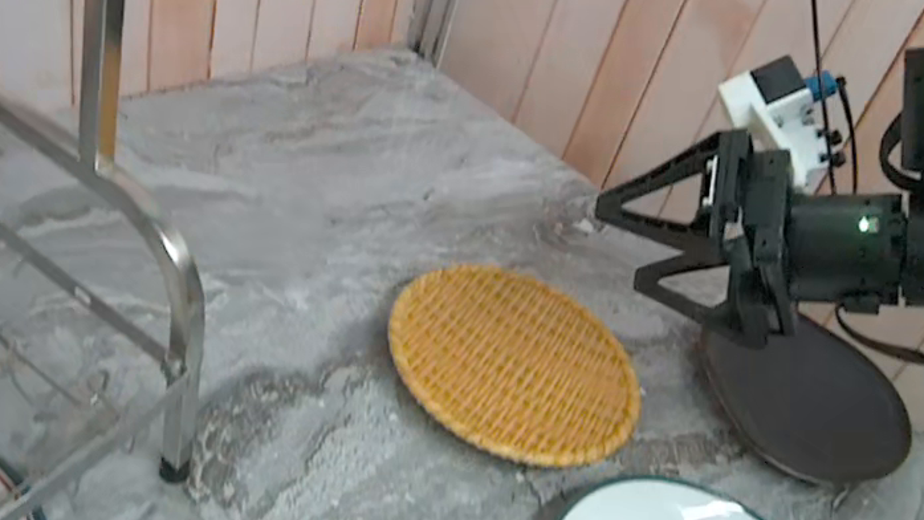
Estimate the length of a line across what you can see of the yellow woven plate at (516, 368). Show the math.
Actual span ≈ 17.6 cm
Edge pixels: (393, 306), (634, 426)
Span in the image = √((634 − 393)² + (426 − 306)²) = 269 px
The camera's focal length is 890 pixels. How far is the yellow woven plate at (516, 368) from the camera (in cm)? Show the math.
Depth = focal length × actual span ÷ span in the image = 890 × 17.6 ÷ 269 = 58.2 cm
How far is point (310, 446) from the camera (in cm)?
52.1
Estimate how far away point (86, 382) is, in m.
0.51
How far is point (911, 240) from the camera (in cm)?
44.9
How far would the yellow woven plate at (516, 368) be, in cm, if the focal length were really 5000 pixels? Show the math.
Depth = focal length × actual span ÷ span in the image = 5000 × 17.6 ÷ 269 = 327.1 cm
